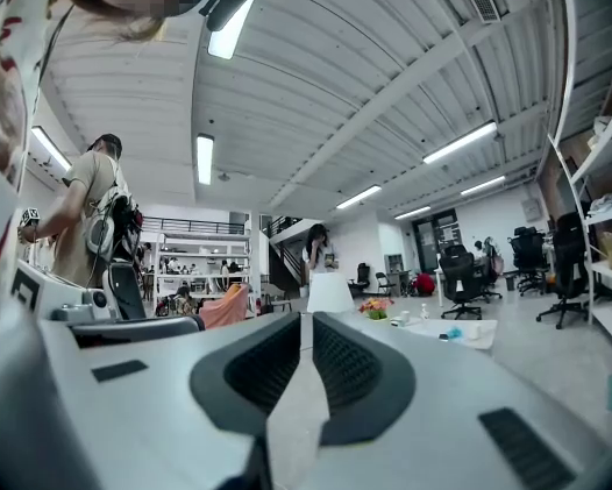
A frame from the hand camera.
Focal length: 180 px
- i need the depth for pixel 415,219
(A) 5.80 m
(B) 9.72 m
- A
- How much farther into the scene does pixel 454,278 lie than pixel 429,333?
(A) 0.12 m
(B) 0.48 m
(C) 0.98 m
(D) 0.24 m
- C
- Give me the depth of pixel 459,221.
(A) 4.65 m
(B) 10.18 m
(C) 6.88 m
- A
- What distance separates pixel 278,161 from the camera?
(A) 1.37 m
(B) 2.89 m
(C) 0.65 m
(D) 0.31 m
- B
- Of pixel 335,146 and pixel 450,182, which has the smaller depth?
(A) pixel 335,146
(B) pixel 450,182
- A
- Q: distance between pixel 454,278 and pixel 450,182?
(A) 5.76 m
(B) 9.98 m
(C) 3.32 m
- C
